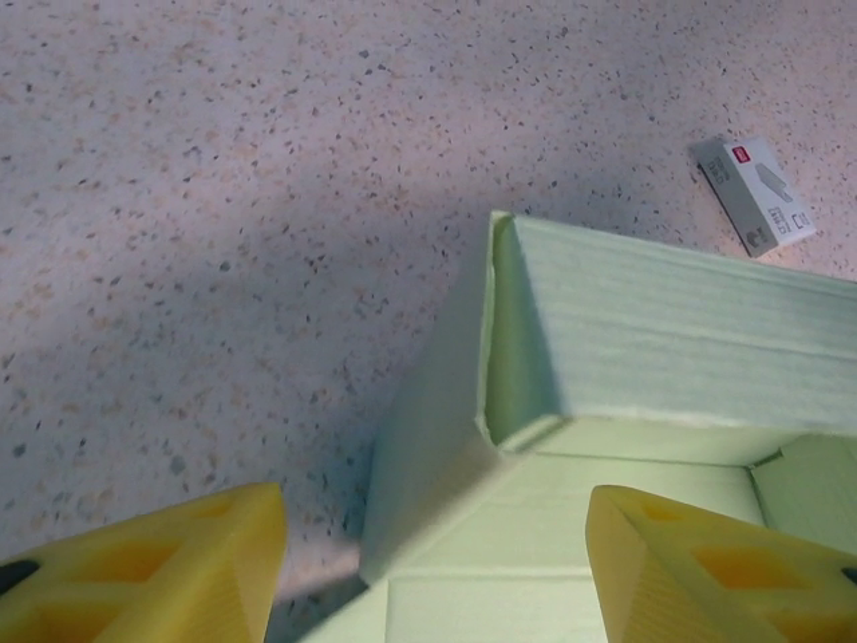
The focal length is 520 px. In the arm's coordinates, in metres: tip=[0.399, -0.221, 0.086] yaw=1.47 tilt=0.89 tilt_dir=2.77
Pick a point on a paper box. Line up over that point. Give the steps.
Paper box: pixel (593, 358)
Going straight down, the gripper lands at: (435, 512)
Offset right in the picture: about 0.009 m
Offset up in the picture: about 0.018 m
Picture right, in the arm's axes = (cos(yaw), sin(yaw)) = (cos(1.47), sin(1.47)) = (0.101, 0.995)
Picture up, in the arm's axes = (-sin(yaw), cos(yaw)) = (-0.995, 0.101)
Move = offset right * picture right + offset up * picture up = 0.009 * (0.101, 0.995) + 0.018 * (-0.995, 0.101) = (-0.017, 0.011) m
Target = tip + move = (0.399, -0.221) + (-0.017, 0.011) = (0.382, -0.210) m
Length of the move = sqrt((-0.017)^2 + 0.011^2) = 0.02025 m
Already lined up (within 0.02 m)? 0.02025 >= 0.02, so no
